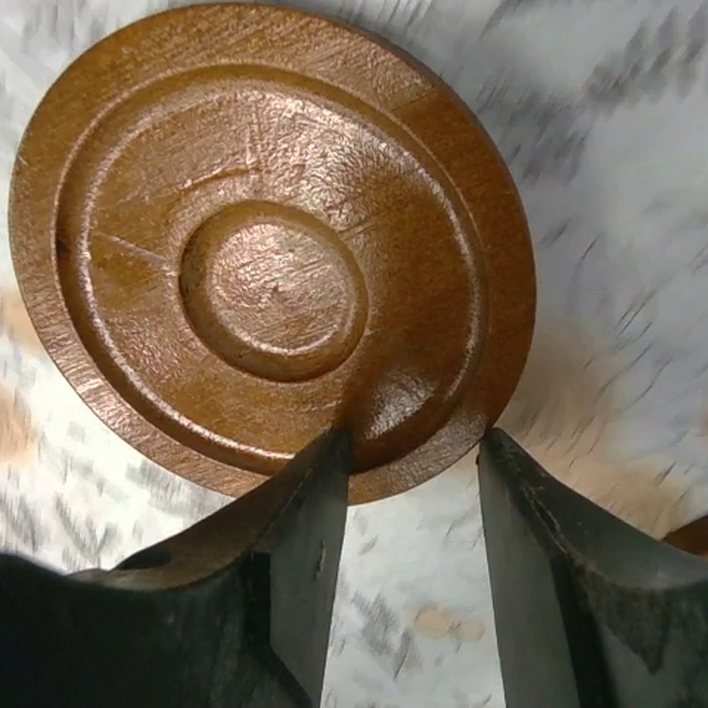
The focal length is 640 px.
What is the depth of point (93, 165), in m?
0.128
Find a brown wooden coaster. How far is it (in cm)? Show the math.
Location: (273, 244)
Edges: (13, 235), (532, 267)
Size in pixels = sqrt((532 - 13)^2 + (267 - 235)^2) = 520 px
Physical size ≈ 11.1 cm
Distance from the camera = focal length * physical size / size in pixels = 640 * 11.1 / 520 = 13.7 cm
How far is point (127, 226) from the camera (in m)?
0.135
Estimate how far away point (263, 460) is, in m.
0.159
